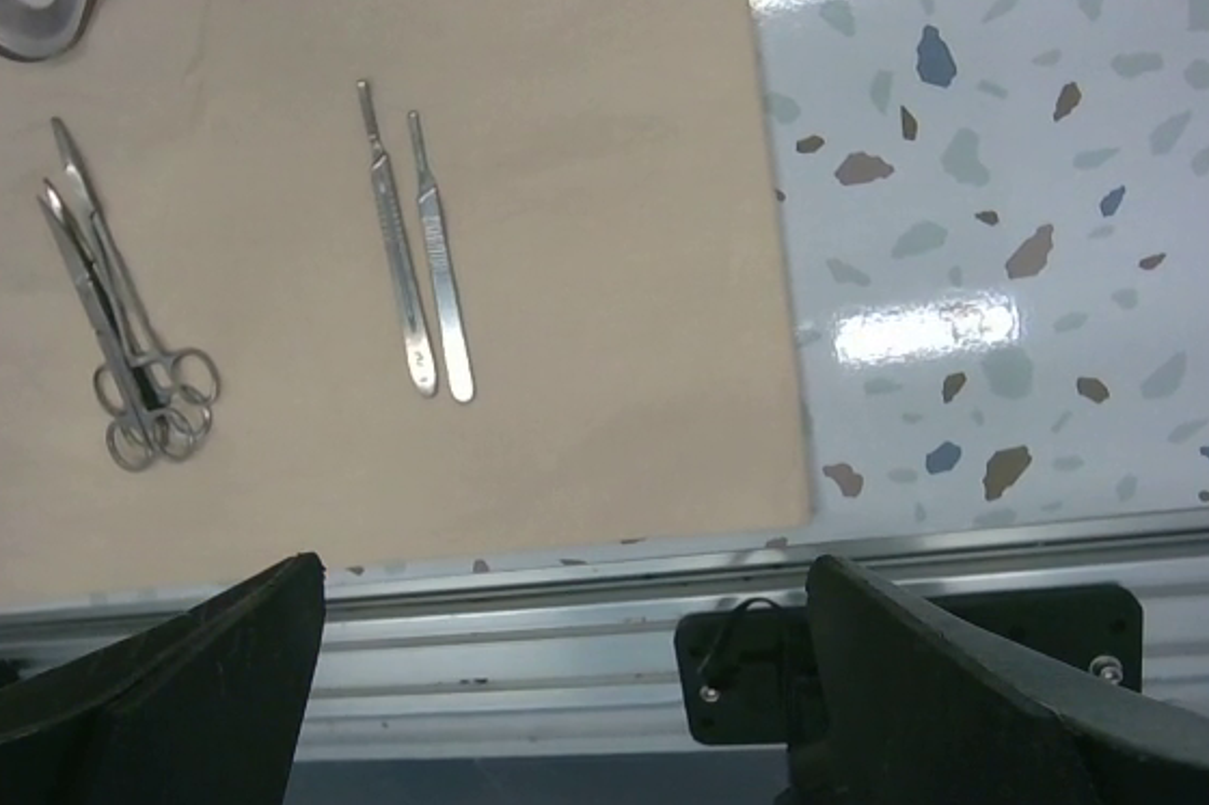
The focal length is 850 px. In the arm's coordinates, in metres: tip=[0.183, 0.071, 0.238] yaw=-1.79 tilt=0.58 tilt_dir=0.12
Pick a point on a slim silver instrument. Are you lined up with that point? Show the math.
Slim silver instrument: at (432, 212)
Going straight down, the gripper lands at: (683, 343)
Offset right in the picture ≈ -0.108 m
Offset up in the picture ≈ 0.052 m
Picture right, in the arm's axes = (cos(yaw), sin(yaw)) = (cos(-1.79), sin(-1.79)) = (-0.217, -0.976)
Picture up, in the arm's axes = (-sin(yaw), cos(yaw)) = (0.976, -0.217)
Move = offset right · picture right + offset up · picture up = -0.108 · (-0.217, -0.976) + 0.052 · (0.976, -0.217) = (0.074, 0.094) m
Goal = tip + move = (0.183, 0.071) + (0.074, 0.094) = (0.257, 0.165) m
Length of the move = √(0.074² + 0.094²) = 0.120 m
Lined up (within 0.02 m)? 0.120 ≥ 0.02, so no
